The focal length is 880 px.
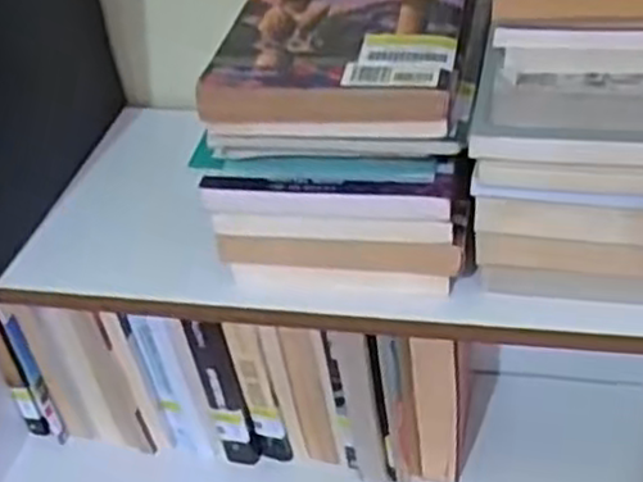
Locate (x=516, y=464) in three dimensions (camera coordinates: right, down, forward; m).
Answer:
(0.177, 0.204, 0.793)

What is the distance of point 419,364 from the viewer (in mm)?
683

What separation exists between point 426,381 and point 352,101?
29.9cm

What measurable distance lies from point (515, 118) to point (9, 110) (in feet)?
1.145

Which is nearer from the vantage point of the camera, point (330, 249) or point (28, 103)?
point (330, 249)

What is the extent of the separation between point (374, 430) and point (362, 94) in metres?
0.369

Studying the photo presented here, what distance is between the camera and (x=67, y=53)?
670 mm

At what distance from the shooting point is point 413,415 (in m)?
0.725

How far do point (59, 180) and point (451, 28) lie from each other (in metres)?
0.331

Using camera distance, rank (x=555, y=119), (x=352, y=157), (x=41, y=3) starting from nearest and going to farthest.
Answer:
(x=555, y=119)
(x=352, y=157)
(x=41, y=3)

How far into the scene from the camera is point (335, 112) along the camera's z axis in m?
0.476

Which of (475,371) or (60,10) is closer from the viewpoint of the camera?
(60,10)

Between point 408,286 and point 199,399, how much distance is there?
0.981ft

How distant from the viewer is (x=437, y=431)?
73.2cm

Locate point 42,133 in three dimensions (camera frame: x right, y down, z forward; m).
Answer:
(-0.204, -0.078, 0.655)

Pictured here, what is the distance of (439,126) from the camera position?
463 millimetres

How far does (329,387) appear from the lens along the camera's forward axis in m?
0.741

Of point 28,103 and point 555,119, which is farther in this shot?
point 28,103

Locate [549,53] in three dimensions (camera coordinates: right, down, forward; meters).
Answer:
(0.118, -0.097, 0.454)

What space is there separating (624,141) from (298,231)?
0.190m

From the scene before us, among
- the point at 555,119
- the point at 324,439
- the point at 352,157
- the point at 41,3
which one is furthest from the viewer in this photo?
the point at 324,439

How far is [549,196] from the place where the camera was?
0.485 meters

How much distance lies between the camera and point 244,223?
1.734 feet
